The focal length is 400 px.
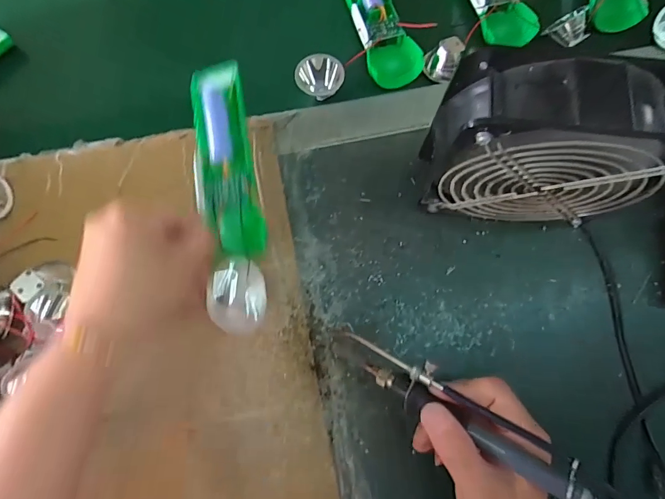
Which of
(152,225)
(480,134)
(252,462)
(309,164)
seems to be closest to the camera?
(480,134)

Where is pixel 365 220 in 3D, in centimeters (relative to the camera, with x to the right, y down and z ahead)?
(2.9, -2.6, 34.8)

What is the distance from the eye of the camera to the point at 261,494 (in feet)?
0.979

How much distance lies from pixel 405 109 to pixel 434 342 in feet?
0.678

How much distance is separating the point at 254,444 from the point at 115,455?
9.4cm

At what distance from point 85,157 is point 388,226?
0.269m

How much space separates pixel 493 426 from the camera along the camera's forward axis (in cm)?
24.7

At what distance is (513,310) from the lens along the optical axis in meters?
0.330

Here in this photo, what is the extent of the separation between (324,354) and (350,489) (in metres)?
0.096

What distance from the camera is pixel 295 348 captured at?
0.321 meters

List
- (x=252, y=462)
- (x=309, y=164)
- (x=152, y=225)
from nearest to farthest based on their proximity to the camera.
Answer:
(x=152, y=225) → (x=252, y=462) → (x=309, y=164)

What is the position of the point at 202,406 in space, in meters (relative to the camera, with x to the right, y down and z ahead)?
(-0.098, 0.118, 0.313)

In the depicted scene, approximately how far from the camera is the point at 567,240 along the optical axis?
13.29 inches

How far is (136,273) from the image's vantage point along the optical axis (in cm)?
24.1

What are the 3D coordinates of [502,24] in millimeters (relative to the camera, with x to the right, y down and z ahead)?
(161, -213, 368)

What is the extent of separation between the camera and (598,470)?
302 millimetres

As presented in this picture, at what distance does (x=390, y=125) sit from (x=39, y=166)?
1.008ft

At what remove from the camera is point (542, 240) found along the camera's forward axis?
33.6 centimetres

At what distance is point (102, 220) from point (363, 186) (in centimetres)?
20.2

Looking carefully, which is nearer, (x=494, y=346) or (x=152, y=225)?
(x=152, y=225)

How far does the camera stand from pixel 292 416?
1.019 ft

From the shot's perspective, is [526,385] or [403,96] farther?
[403,96]

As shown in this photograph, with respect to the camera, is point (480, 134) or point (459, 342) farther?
point (459, 342)
